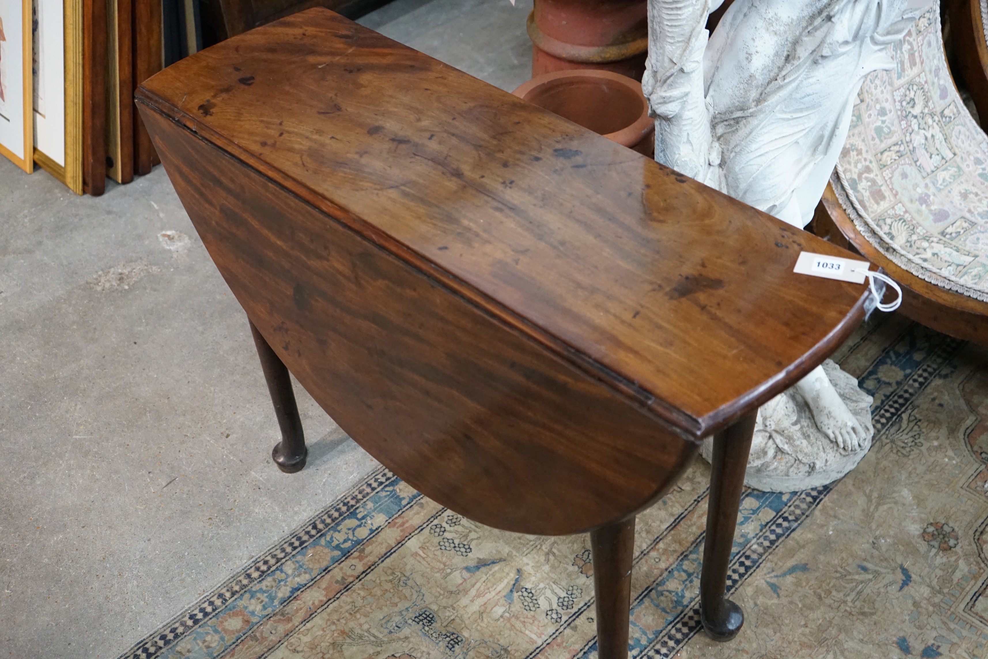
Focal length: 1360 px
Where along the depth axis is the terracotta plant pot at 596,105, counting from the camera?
Roughly 291.5 centimetres from the viewpoint.

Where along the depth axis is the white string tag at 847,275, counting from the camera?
Roughly 185.1 centimetres from the viewpoint.

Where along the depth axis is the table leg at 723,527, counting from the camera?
Roughly 220.0 centimetres from the viewpoint.

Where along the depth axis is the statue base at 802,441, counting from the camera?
Roughly 256.5 centimetres from the viewpoint.

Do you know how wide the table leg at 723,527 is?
Roughly 4.2 centimetres.

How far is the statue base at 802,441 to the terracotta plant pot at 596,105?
I get 85.4 centimetres.

